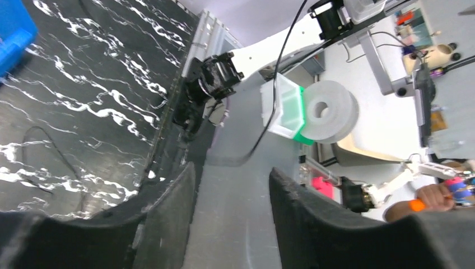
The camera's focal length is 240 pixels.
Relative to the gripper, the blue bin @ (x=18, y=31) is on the left.
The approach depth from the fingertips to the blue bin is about 24.4 centimetres.
